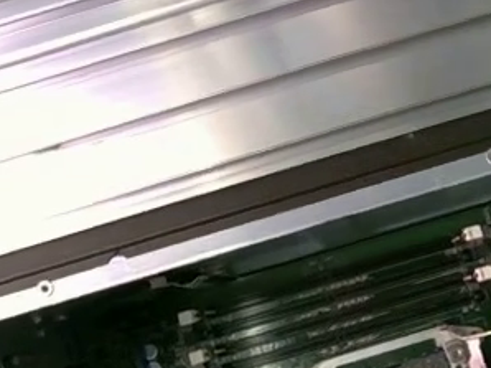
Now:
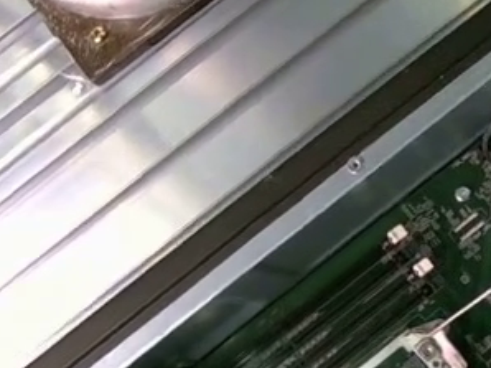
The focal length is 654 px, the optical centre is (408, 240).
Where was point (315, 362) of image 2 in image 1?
[347, 321]
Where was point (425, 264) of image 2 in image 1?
[488, 272]
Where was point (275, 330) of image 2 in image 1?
[322, 277]
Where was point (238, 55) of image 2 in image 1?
[379, 9]
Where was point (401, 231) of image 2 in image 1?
[477, 232]
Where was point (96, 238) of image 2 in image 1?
[187, 125]
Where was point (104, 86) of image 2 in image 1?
out of view
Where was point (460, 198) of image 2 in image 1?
out of view
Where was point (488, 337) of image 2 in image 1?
out of view
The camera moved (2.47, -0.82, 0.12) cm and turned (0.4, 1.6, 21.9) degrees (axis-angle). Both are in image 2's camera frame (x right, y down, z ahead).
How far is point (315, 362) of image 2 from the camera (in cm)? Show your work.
In image 1: (347, 321)
Lens distortion: small
With the camera's turn undone = (347, 321) rotated by (-0.4, -1.6, -21.9) degrees = (365, 346)
Shift in x = 365 - 315 = 50 px
Pixels from centre = 365 - 408 = -43 px
Depth = (focal length * move right - pixels from centre * move ahead) / shift = (654 * 2.47 - (-43) * 0.12) / 50 = (1615.38 - (-5.16)) / 50 = 1620.54 / 50 = 32.4 cm
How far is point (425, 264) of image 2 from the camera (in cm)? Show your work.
In image 1: (488, 272)
Lens distortion: small
With the camera's turn undone = (488, 272) rotated by (-0.4, -1.6, -21.9) degrees = (477, 248)
Shift in x = 477 - 425 = 52 px
Pixels from centre = 477 - 408 = 69 px
Depth = (focal length * move right - pixels from centre * move ahead) / shift = (654 * 2.47 - 69 * 0.12) / 52 = (1615.38 - 8.28) / 52 = 1607.1 / 52 = 30.9 cm
